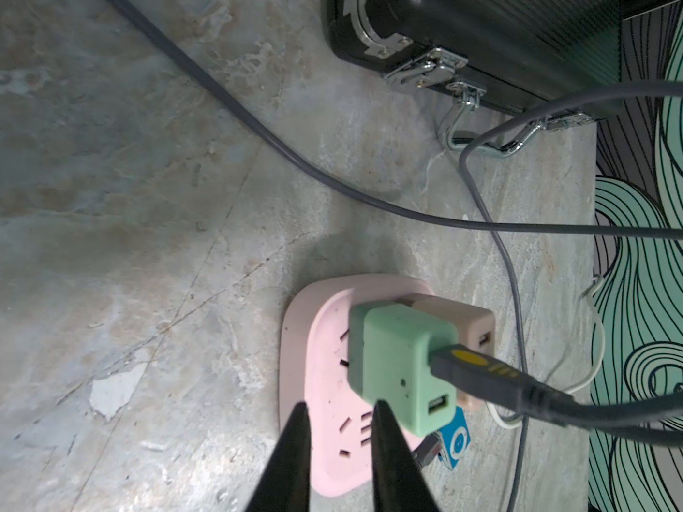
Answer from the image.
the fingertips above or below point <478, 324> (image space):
below
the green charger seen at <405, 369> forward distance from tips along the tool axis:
2.9 cm
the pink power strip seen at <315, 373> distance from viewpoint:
15.1 cm
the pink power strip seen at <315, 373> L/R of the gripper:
left
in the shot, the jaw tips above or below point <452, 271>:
below
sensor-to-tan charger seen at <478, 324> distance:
14.5 cm
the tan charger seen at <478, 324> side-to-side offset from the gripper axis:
6.1 cm right
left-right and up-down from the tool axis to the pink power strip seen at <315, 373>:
1.2 cm left, then 3.6 cm down
